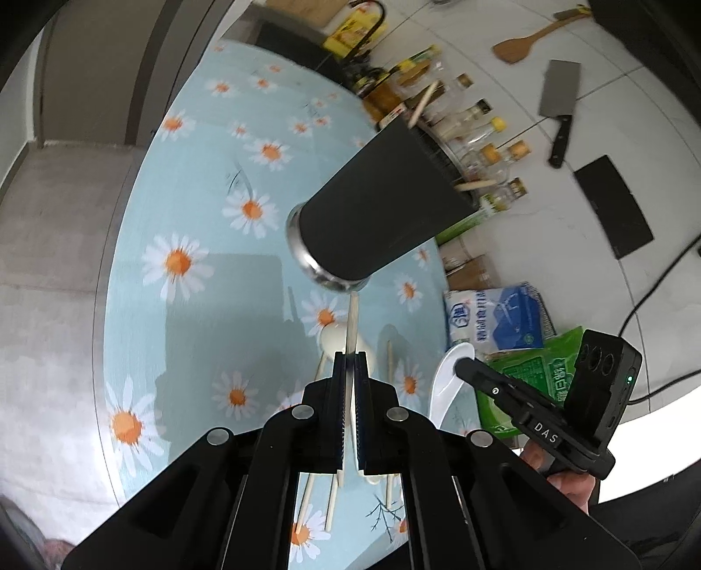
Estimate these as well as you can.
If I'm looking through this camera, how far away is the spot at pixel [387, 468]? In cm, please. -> Roughly 6.5 cm
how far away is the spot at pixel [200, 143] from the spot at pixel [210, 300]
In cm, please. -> Roughly 18.6 cm
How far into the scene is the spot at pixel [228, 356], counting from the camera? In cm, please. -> Roughly 18.9 cm
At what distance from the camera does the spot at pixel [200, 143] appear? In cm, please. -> Roughly 23.4 cm
